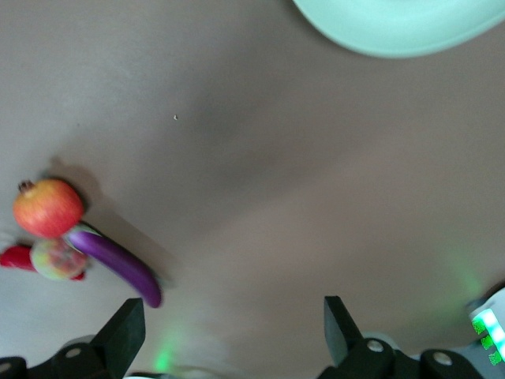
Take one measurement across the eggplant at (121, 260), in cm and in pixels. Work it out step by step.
True span ≈ 3.8 cm
Edges: (113, 271), (128, 251)
Apparent span = √((128 − 113)² + (271 − 251)²) = 25 px
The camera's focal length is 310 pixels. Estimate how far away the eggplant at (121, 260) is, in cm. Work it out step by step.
Depth = focal length × true span ÷ apparent span = 310 × 3.8 ÷ 25 = 47.1 cm
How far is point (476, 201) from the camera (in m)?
0.378
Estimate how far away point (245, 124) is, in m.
0.338
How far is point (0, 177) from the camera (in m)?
0.430
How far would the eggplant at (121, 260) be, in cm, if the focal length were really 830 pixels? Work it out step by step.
Depth = focal length × true span ÷ apparent span = 830 × 3.8 ÷ 25 = 126.2 cm
